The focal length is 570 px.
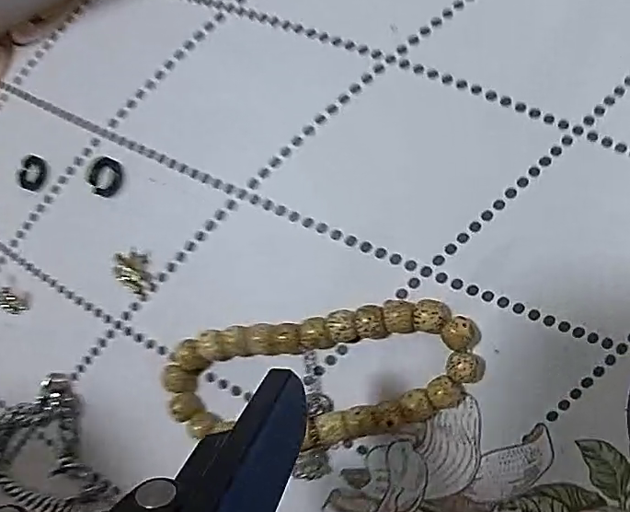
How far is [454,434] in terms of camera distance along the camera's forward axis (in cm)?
15.9

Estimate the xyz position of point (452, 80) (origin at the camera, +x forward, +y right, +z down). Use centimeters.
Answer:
(16.6, 4.1, -5.5)

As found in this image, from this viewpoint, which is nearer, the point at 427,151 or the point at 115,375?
the point at 427,151

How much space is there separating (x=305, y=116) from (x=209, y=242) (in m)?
0.051

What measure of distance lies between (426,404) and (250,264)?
0.068 meters

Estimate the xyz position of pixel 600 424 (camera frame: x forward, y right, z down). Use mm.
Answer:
(148, 82, 52)

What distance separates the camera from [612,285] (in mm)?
149

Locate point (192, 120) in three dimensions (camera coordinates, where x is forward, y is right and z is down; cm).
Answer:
(18.8, -4.3, -4.5)

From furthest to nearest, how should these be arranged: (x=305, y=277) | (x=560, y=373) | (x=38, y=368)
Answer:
(x=38, y=368)
(x=305, y=277)
(x=560, y=373)

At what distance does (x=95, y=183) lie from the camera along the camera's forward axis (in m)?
0.195

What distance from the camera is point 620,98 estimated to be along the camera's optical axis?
0.498ft

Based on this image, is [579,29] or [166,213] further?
[166,213]

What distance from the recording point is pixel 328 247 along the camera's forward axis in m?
0.172

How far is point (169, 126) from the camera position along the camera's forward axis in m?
0.190

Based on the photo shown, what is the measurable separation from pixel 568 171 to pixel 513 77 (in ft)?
0.113

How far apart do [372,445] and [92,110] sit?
0.154 m

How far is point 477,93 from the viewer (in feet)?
0.538

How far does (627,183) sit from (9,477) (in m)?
0.258

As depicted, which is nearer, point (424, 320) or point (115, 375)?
point (424, 320)

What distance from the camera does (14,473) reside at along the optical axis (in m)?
0.201

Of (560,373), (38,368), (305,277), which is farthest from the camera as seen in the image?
(38,368)

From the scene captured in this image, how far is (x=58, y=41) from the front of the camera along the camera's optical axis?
8.23 inches

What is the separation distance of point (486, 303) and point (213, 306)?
85mm
